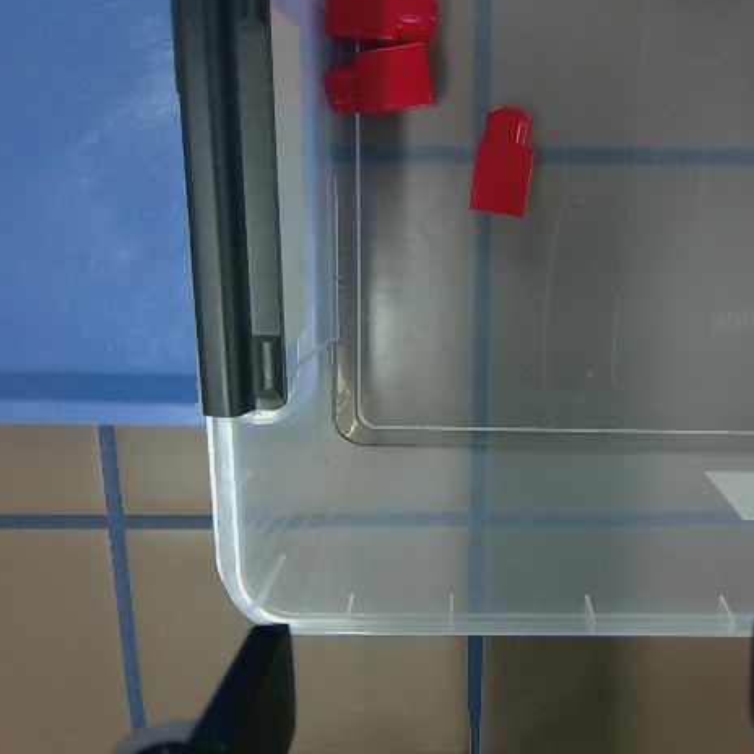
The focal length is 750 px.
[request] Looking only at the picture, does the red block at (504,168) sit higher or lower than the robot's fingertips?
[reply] higher
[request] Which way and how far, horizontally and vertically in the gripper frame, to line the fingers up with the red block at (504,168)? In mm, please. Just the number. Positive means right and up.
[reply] 10, 137
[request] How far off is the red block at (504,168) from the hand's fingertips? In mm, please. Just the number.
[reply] 302
